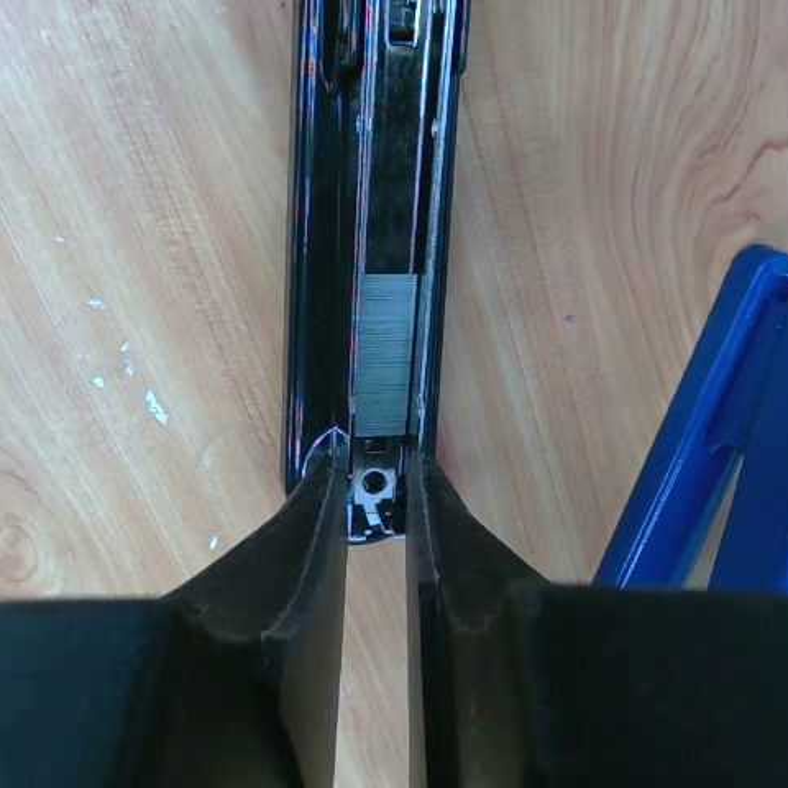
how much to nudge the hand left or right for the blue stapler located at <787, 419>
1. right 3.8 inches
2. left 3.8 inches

1. right 3.8 inches

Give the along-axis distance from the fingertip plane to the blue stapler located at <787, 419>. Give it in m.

0.012 meters.

